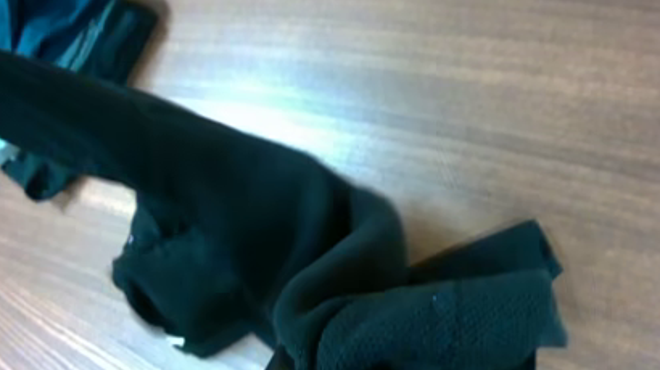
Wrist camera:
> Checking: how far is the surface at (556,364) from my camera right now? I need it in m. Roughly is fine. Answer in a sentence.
The surface at (556,364) is at a depth of 0.36 meters.
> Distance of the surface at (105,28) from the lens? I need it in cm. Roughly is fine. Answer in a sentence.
The depth of the surface at (105,28) is 58 centimeters.
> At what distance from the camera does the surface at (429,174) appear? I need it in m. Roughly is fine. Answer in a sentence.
The distance between the lens and the surface at (429,174) is 0.43 meters.
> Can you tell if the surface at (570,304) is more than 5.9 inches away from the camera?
Yep.
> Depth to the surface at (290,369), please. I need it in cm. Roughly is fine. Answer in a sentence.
The surface at (290,369) has a depth from the camera of 8 centimeters.
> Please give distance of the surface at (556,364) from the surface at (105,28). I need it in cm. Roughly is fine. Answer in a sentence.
The estimated distance from the surface at (105,28) to the surface at (556,364) is 55 centimeters.
